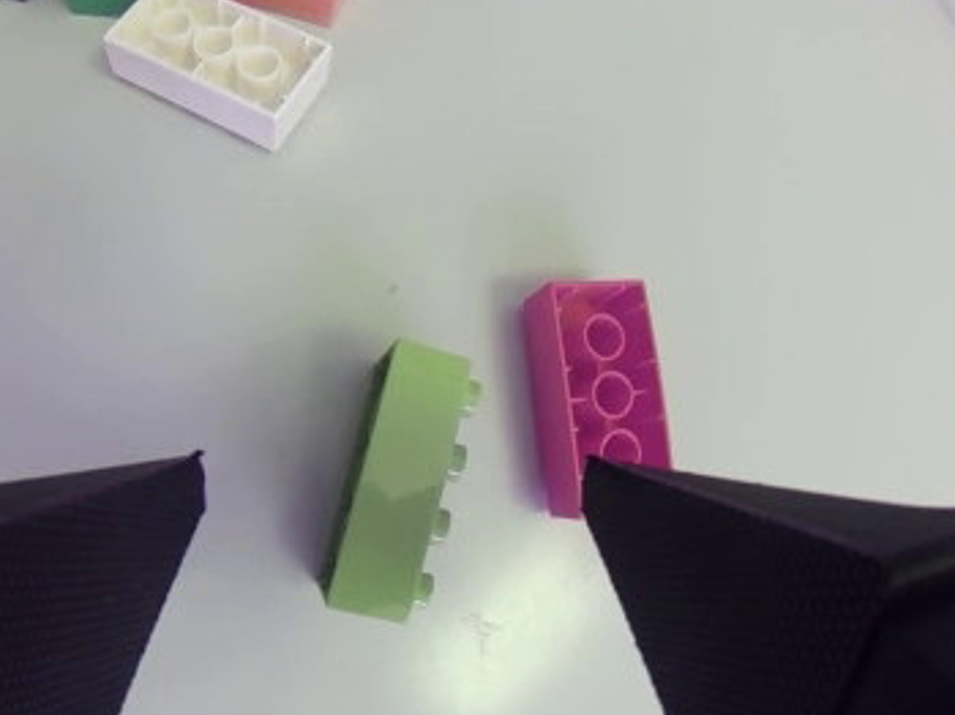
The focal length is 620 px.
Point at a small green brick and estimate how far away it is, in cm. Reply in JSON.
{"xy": [391, 522], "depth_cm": 13.0}
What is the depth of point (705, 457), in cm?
18.3
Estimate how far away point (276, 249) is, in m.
0.17
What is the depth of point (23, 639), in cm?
5.4
